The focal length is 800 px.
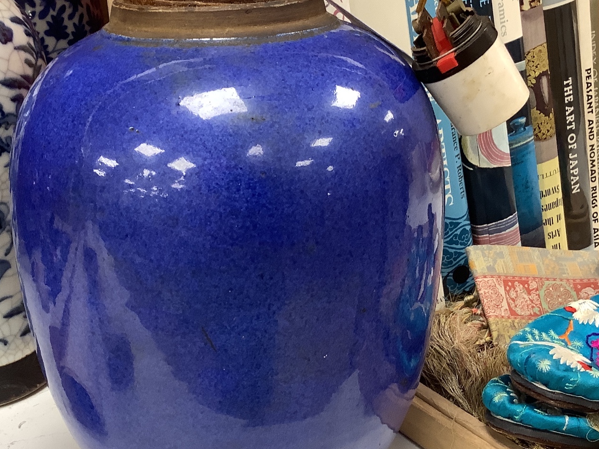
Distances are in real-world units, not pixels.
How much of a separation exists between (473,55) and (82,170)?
254 mm

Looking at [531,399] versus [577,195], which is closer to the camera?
[531,399]

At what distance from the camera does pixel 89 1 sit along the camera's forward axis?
0.88 m

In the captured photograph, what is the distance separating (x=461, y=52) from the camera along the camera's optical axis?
51cm

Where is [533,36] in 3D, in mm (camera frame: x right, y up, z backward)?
(250, 202, -879)

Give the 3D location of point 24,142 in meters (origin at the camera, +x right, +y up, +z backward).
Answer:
(-0.17, 0.05, -0.48)

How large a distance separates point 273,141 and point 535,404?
321mm

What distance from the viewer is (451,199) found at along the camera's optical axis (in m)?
0.83

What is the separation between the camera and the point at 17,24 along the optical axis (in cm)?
66

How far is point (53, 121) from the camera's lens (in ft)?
1.51

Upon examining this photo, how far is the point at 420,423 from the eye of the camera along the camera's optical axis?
2.26 feet

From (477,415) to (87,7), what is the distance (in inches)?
23.2

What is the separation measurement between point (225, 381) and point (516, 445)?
275mm

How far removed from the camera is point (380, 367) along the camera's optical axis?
0.51 metres

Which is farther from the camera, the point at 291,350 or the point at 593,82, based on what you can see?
the point at 593,82

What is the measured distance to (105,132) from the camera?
17.1 inches

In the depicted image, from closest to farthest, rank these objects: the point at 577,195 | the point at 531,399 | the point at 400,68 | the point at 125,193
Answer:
the point at 125,193 → the point at 400,68 → the point at 531,399 → the point at 577,195

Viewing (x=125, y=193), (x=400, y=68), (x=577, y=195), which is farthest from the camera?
(x=577, y=195)

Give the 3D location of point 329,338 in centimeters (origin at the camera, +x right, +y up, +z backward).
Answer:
(2, -7, -47)

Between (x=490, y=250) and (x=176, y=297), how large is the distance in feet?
1.43

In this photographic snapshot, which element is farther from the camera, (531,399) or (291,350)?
(531,399)

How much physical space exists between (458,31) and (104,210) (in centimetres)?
25

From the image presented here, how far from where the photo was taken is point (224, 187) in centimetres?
42
